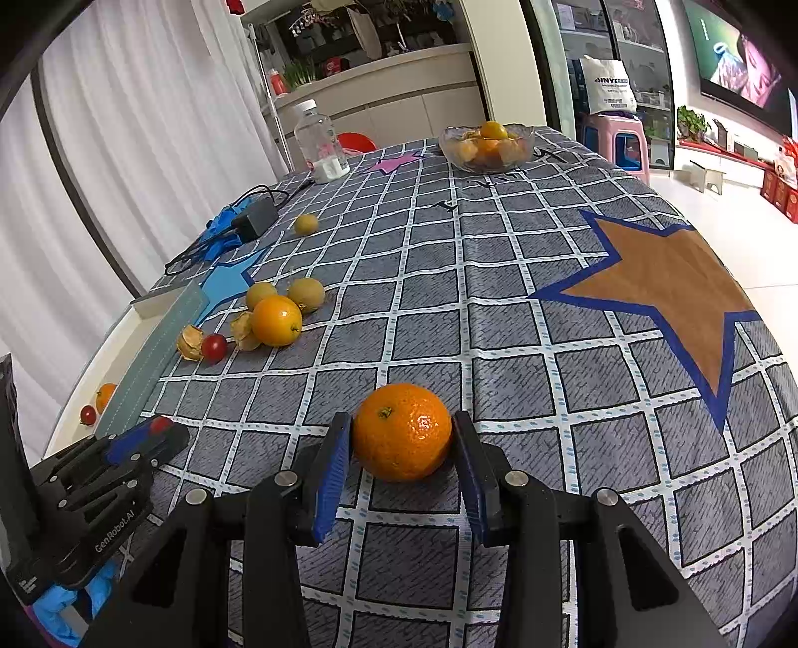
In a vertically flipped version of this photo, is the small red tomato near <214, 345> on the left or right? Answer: Left
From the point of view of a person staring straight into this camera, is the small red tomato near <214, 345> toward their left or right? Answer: Right
